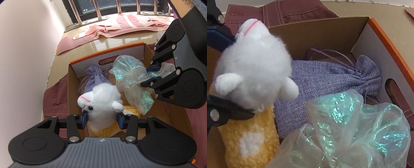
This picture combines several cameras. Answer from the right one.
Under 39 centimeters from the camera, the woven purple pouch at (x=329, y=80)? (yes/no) yes
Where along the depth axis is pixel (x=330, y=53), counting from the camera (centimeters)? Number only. 26.8
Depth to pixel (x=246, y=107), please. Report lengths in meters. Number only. 0.134
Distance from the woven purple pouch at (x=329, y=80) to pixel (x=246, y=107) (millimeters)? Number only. 105
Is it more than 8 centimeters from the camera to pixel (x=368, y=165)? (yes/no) yes
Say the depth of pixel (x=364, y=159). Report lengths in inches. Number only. 4.8
